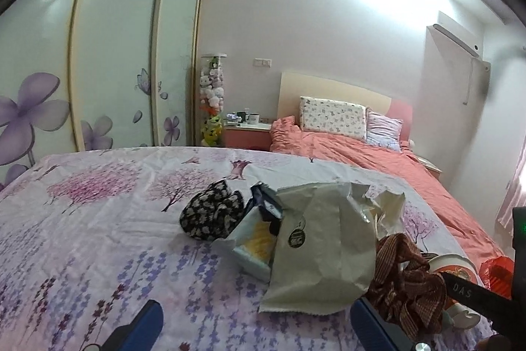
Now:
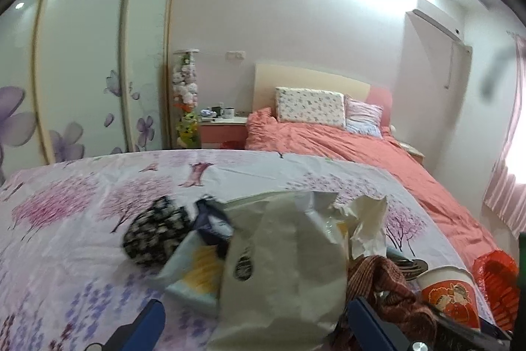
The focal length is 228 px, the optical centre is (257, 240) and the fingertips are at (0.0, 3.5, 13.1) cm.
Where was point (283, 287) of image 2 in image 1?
[329, 252]
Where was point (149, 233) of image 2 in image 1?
[209, 209]
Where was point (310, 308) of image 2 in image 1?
[349, 271]
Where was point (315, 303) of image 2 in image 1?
[353, 266]
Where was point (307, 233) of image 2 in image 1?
[347, 214]
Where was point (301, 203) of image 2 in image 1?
[342, 190]
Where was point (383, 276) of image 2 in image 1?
[404, 248]
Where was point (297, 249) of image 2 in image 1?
[340, 224]
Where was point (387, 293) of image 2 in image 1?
[407, 263]
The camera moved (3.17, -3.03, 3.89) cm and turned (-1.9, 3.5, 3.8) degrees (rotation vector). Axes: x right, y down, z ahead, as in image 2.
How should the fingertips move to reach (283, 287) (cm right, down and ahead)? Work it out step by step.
In image 1: (329, 252)
Lens distortion: small
Corrected for the turn = (329, 252) rotated by (1.9, -3.5, -3.8) degrees = (314, 240)
Parallax in y = 240 − 287 = -47 px
Pixels from centre = 240 − 240 = 0 px
Depth = (focal length × move down − pixels from centre × move ahead) ÷ parallax = (228 × (-3.03) − 0 × 3.89) ÷ (-47) = (-690.84 − 0) ÷ (-47) = -690.84 ÷ (-47) = 14.7 cm
Right of the camera = (x − centre x) × depth ÷ focal length = (283 − 257) × 14.7 ÷ 228 = 1.7 cm
Down from the camera = (y − centre y) × depth ÷ focal length = (287 − 240) × 14.7 ÷ 228 = 3.0 cm
Offset = (right, down, depth) − fingertips = (1.7, 3.0, 14.7) − (0.0, 3.5, 13.1) = (1.7, -0.5, 1.6) cm
Between the fingers? no
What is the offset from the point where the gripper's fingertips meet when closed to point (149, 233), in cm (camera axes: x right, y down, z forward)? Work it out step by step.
In image 1: (209, 209)
Lens distortion: too large to triangulate
Depth ≈ 19.2 cm
Right of the camera ≈ -9.9 cm
Down from the camera ≈ -0.6 cm
Offset = (right, down, depth) − fingertips = (-9.9, -0.6, 19.2) − (0.0, 3.5, 13.1) = (-9.9, -4.1, 6.1) cm
Between the fingers? no
